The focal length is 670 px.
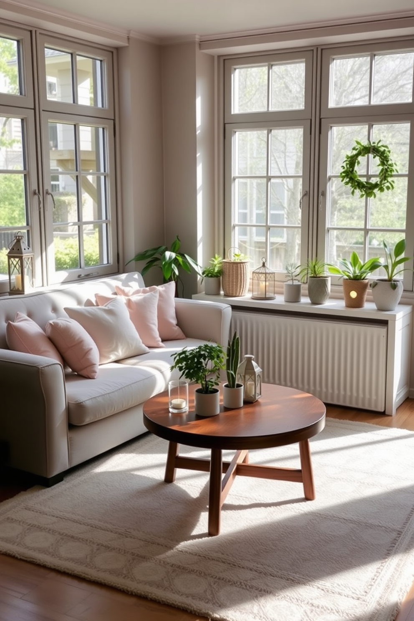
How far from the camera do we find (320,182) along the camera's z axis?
487cm

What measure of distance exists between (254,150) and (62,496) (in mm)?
3037

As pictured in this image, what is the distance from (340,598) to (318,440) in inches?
63.4

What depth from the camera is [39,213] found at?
441cm

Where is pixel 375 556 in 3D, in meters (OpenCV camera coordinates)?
(0.68, 1.00, 2.71)

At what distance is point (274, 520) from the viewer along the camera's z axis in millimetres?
3008

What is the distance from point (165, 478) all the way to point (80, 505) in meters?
0.47

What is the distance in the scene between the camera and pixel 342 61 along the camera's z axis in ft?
15.4

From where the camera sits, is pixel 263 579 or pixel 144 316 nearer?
pixel 263 579

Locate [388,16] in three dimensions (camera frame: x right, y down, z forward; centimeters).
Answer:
(115, -187, 426)

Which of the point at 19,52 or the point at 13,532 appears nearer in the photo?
the point at 13,532

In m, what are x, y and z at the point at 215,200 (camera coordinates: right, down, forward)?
(0.07, -0.87, 5.32)

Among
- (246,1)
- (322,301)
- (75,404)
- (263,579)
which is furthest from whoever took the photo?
(322,301)

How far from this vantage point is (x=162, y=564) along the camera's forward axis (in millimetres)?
2641

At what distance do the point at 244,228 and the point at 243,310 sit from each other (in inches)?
27.8

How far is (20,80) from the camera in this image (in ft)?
13.9

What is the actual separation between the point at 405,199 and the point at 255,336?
4.66ft

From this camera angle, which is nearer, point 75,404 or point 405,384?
point 75,404

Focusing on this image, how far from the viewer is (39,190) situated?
4.40 meters

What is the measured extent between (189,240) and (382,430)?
6.78 ft

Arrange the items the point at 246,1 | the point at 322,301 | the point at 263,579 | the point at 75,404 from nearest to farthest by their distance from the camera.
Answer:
the point at 263,579 → the point at 75,404 → the point at 246,1 → the point at 322,301

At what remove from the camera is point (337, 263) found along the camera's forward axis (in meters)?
4.93

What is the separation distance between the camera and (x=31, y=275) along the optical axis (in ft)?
14.3
